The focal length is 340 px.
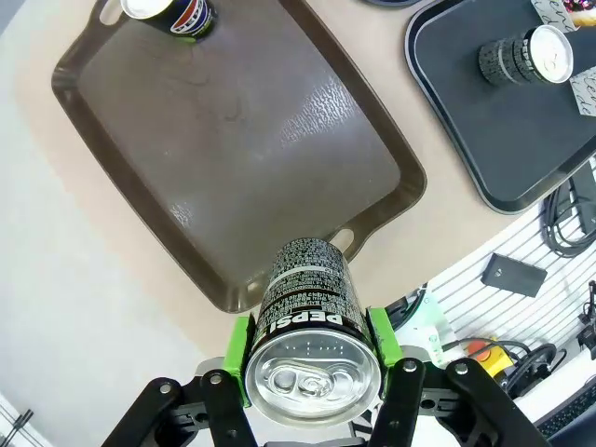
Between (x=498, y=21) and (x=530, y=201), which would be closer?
(x=498, y=21)

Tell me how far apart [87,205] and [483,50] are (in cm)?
51.1

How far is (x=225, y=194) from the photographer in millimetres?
371

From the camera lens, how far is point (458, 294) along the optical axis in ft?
1.868

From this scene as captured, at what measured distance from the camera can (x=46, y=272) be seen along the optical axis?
430mm

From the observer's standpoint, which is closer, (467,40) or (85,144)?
(467,40)

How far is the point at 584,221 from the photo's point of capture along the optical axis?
50.0 cm

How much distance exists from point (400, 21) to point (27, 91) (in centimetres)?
48.6

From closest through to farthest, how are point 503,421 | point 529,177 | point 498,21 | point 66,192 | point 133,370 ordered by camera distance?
point 503,421 < point 498,21 < point 529,177 < point 66,192 < point 133,370

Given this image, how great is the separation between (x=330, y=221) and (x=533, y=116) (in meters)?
0.282

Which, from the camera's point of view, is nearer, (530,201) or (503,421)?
(503,421)

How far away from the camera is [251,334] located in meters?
0.135

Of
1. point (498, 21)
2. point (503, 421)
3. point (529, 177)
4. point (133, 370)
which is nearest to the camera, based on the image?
point (503, 421)

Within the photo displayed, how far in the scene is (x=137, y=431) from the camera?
0.075 m

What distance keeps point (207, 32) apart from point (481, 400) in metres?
0.365

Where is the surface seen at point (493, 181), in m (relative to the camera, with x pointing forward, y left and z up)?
(0.350, -0.230, 0.056)

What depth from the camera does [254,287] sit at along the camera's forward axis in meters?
0.407

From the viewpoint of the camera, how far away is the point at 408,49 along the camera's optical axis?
11.82 inches

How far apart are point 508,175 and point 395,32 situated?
0.212 m

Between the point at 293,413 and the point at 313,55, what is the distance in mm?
319

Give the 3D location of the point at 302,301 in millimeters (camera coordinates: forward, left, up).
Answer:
(125, -2, -27)

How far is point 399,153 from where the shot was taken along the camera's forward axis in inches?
13.49

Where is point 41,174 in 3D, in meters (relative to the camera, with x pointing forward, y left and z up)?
(0.372, 0.360, 0.075)
